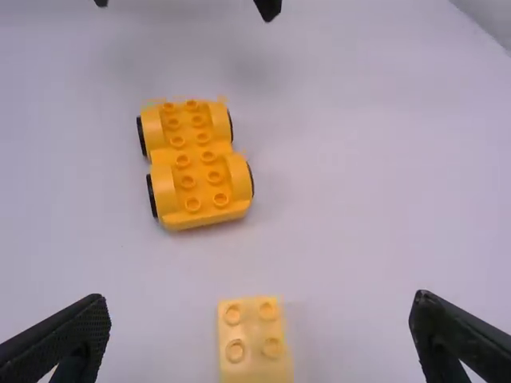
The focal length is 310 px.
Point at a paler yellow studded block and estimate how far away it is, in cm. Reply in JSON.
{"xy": [252, 349], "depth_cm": 14.3}
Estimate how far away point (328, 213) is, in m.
0.216
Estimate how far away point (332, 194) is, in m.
0.225
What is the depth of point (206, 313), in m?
0.169
